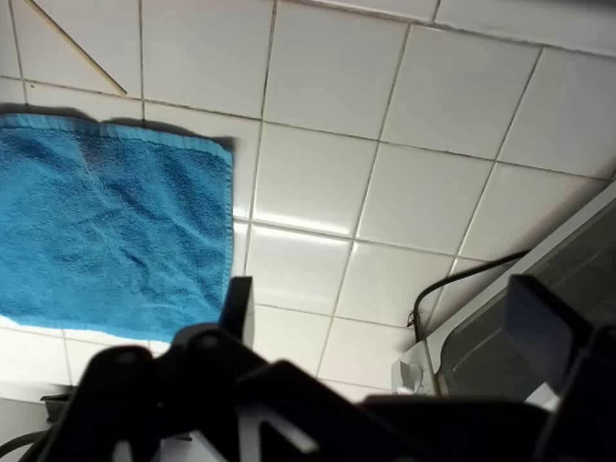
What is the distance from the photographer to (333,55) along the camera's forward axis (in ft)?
1.349

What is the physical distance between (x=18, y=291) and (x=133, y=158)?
0.248 m

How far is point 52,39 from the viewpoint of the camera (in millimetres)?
414

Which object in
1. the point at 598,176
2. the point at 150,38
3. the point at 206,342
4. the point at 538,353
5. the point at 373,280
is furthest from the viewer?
the point at 373,280

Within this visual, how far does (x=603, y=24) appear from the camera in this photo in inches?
15.12

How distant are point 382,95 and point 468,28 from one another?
0.281 ft

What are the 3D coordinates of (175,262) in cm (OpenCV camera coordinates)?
(-15.2, 3.6, 53.4)

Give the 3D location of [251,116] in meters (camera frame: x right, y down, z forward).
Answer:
(-0.054, -0.109, 0.445)

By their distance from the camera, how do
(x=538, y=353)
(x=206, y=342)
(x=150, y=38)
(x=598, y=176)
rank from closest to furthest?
(x=206, y=342)
(x=538, y=353)
(x=150, y=38)
(x=598, y=176)

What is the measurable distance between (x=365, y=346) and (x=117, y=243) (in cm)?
32.6

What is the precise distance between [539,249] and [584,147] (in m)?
0.104

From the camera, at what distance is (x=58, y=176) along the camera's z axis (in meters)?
0.477

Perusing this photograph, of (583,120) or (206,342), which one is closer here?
(206,342)

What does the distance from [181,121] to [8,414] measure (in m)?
0.525

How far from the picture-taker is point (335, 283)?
0.548 metres

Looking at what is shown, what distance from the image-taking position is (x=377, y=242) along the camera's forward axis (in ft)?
1.686

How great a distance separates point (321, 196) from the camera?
487mm

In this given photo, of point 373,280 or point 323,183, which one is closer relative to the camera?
point 323,183

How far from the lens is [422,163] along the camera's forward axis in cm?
46.0

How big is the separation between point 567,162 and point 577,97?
62 mm

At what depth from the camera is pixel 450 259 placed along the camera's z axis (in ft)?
1.702

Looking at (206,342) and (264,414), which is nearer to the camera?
(264,414)

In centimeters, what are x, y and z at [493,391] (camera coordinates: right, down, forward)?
(16.9, 14.6, 43.5)
